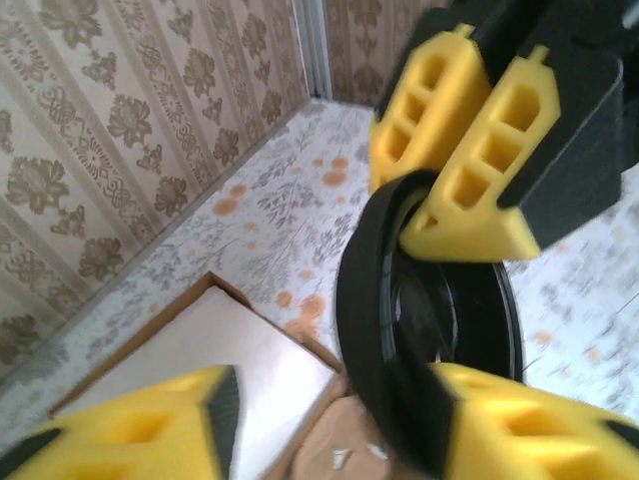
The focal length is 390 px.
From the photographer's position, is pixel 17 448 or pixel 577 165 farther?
pixel 577 165

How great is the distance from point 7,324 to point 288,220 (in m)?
0.38

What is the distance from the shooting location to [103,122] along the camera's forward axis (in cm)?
49.7

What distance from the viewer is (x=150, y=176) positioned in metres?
0.58

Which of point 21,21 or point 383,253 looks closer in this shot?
point 383,253

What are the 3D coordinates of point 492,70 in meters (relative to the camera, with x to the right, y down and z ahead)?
(0.053, -0.052, 0.119)

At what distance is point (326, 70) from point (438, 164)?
2.572ft

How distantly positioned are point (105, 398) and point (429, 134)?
0.41m

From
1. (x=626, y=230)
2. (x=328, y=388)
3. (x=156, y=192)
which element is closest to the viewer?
(x=328, y=388)

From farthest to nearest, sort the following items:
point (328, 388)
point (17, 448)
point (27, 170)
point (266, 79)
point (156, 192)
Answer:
point (266, 79) > point (156, 192) > point (27, 170) > point (328, 388) > point (17, 448)

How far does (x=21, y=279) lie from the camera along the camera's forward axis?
1.541ft

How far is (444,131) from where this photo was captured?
12.3 centimetres

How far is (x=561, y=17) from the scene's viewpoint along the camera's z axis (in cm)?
9.1

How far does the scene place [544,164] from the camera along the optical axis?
0.09 meters

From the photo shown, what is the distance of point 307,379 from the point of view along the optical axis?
0.37 m

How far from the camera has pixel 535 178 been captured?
0.09m

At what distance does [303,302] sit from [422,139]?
0.39 m

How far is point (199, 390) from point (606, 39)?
4.46 inches

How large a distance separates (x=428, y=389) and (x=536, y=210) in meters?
0.05

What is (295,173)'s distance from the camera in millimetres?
661

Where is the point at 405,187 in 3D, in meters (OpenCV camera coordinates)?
(0.025, -0.015, 0.113)

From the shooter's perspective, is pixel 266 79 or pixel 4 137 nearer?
pixel 4 137

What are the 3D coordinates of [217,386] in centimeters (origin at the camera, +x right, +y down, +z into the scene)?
(-2.1, 3.0, 8.1)
